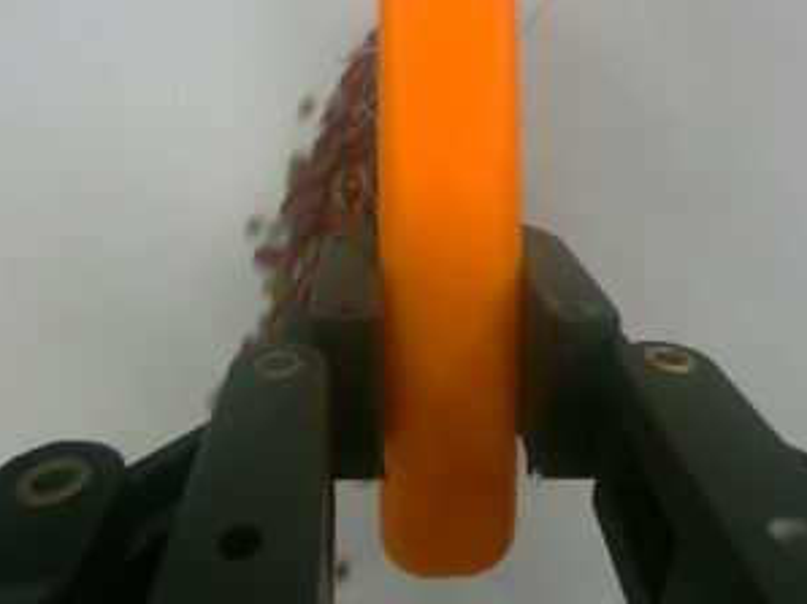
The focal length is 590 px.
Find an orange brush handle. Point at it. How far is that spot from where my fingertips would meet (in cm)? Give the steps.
Where the fingertips would meet: pixel (441, 313), depth ≈ 11.2 cm
Orange brush handle: pixel (448, 85), depth ≈ 8.8 cm
Ahead = object depth - fingertip depth = 8.8 - 11.2 = -2.4 cm
Right of the fingertips ≈ -0.1 cm
Down from the fingertips ≈ -3.5 cm
Distance = sqrt(ahead^2 + right^2 + down^2) = sqrt((-2.4)^2 + (-0.1)^2 + (-3.5)^2) = 4.2 cm
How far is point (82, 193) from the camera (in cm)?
19.5
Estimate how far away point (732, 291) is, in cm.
16.6
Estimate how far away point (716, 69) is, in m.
0.172
